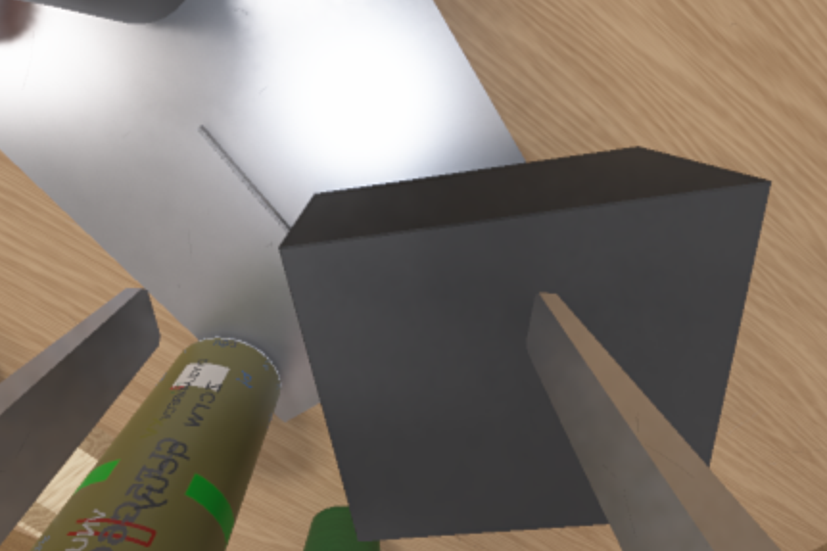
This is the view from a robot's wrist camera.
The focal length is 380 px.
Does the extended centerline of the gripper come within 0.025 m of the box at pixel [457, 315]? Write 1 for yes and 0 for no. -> 0
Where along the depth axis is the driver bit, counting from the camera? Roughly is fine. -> The driver bit sits about 0.19 m away.
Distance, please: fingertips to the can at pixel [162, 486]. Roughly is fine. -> Around 0.11 m, I'd say.
